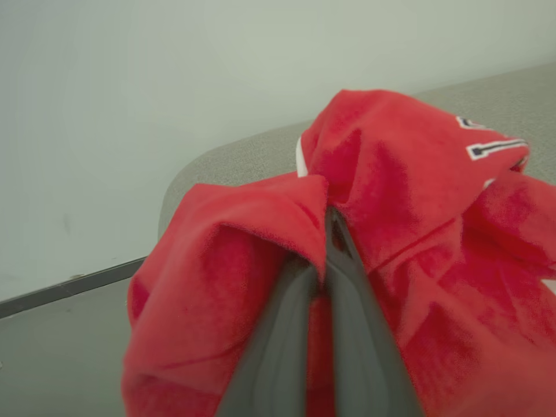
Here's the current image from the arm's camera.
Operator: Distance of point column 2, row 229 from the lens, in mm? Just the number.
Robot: 547
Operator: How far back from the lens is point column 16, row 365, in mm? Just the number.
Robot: 517
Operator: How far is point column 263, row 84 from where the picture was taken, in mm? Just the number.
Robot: 423
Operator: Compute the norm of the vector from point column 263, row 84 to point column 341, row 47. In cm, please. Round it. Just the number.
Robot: 12
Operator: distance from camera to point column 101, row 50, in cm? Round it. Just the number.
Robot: 36
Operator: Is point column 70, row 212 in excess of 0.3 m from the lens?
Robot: Yes.
